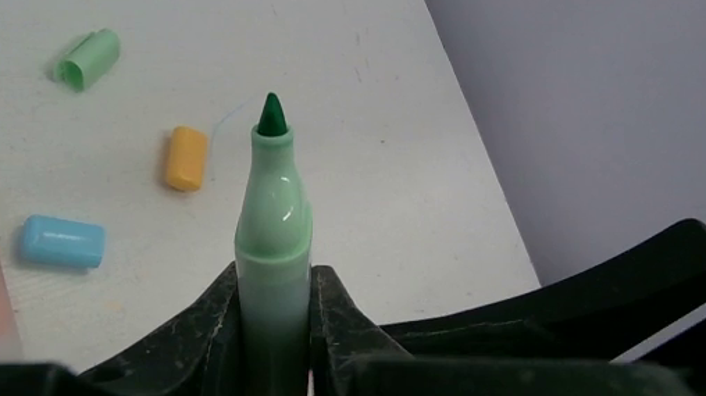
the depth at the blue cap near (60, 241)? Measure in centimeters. 28.2 centimeters, roughly.
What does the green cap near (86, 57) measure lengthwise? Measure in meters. 0.043 meters or so.
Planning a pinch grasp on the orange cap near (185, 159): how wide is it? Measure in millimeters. 27 millimeters wide.
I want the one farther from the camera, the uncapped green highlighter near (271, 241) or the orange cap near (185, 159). That would be the orange cap.
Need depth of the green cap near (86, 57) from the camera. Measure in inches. It's 12.6 inches away.
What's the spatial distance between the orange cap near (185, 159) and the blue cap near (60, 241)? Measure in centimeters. 9.7 centimeters
